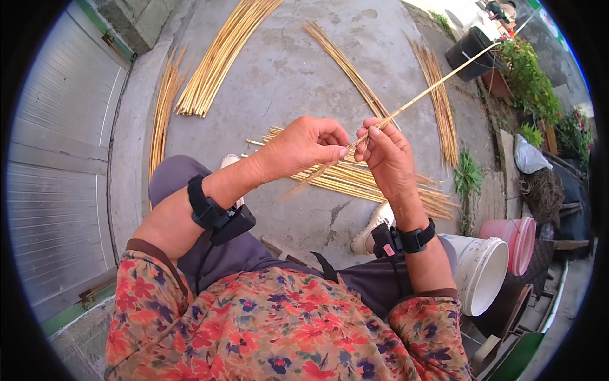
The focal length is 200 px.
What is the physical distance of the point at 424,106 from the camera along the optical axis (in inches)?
30.75

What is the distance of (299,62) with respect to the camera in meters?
0.71

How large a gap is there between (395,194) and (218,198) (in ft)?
0.77

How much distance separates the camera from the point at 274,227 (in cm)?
68.7

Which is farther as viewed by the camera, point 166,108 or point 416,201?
point 166,108

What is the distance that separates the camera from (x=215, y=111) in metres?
0.67

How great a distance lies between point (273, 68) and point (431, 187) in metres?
0.88

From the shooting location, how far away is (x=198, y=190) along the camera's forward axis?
206mm

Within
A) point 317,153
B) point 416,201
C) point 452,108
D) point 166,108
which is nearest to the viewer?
point 317,153

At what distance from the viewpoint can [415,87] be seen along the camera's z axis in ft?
2.68

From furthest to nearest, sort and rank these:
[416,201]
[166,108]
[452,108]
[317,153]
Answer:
1. [452,108]
2. [166,108]
3. [416,201]
4. [317,153]

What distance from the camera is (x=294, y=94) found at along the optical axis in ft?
2.32

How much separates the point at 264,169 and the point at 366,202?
1.953 ft

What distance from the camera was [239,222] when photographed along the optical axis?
251 millimetres

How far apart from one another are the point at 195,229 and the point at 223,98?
0.65 m

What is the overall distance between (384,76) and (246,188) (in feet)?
2.97

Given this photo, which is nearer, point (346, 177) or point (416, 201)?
point (416, 201)

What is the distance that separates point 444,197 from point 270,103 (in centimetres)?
90.4

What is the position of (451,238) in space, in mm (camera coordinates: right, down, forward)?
(622, 213, 637)

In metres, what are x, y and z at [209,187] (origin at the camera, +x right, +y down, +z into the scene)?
(-0.110, -0.001, 0.205)

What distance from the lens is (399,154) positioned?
0.785ft

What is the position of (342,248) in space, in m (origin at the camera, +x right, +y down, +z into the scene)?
(0.141, 0.227, 0.709)
